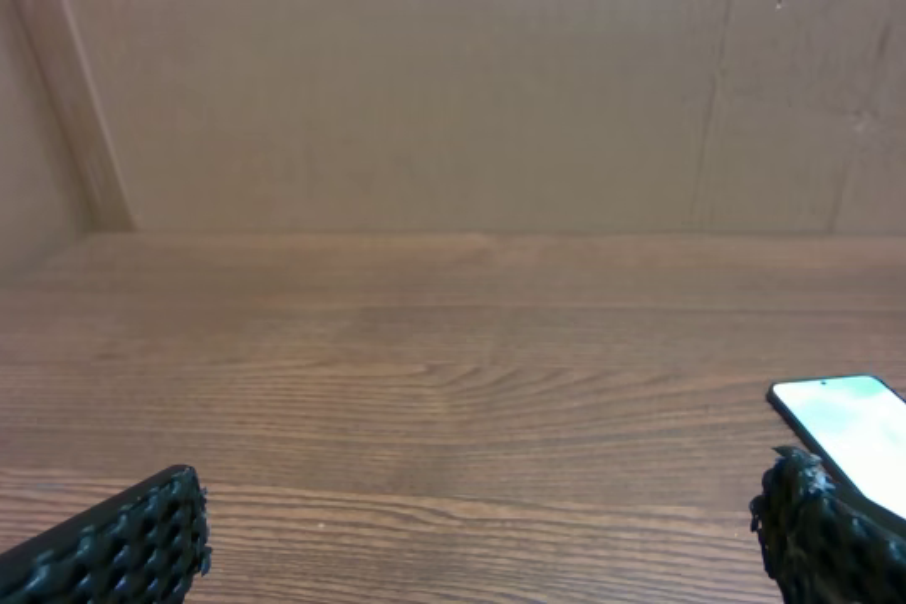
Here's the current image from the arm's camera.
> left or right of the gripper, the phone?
right
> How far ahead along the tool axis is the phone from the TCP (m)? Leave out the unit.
0.168
